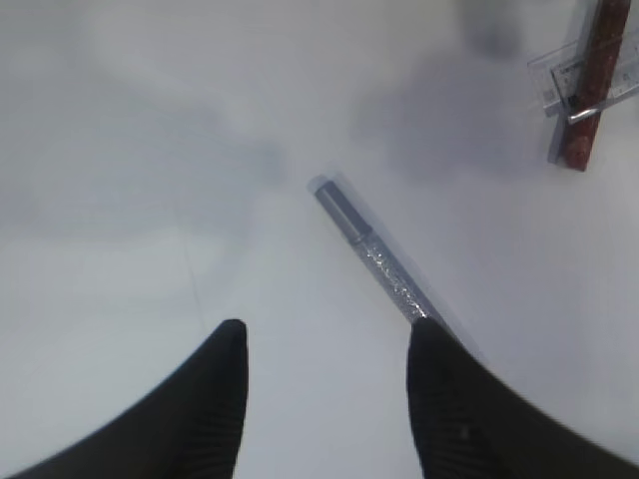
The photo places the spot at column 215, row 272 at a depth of 24.7 cm.
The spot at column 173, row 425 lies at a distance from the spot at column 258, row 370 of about 18.5 cm.
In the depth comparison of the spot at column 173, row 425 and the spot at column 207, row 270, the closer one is the spot at column 173, row 425.
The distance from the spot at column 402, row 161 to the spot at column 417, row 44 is 5.8 cm.
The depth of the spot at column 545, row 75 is 25.4 cm.
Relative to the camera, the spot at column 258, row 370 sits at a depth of 25.3 cm.
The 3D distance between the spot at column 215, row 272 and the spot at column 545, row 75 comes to 19.6 cm.
